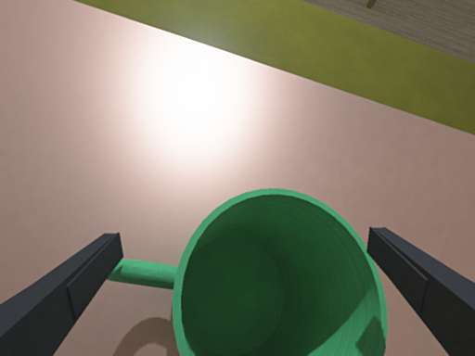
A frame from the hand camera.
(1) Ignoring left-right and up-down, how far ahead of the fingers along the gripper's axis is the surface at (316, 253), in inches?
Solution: Roughly 1.6 inches
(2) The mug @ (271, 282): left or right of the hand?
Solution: Right
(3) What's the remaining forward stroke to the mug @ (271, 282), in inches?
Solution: Roughly 3.2 inches
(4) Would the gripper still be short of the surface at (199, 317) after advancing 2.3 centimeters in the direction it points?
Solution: Yes
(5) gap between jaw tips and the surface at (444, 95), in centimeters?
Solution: Roughly 42.5 centimeters
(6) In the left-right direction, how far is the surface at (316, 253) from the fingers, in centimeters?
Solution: Right: 4.4 centimeters
